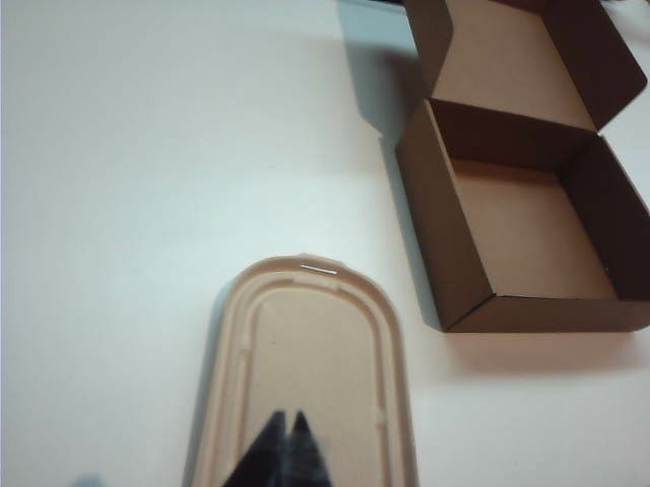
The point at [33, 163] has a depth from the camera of 303 mm.
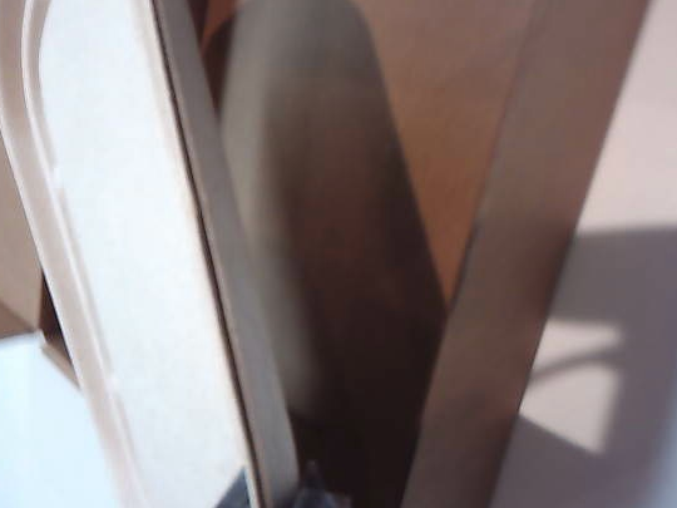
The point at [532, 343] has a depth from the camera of 162 mm.
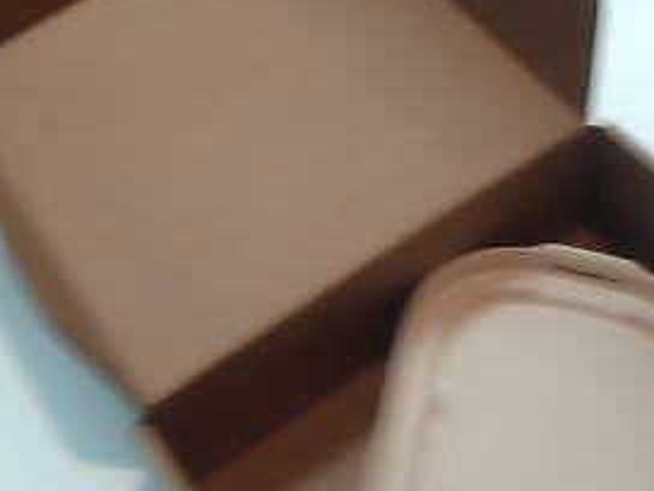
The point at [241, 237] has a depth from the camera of 418 mm.
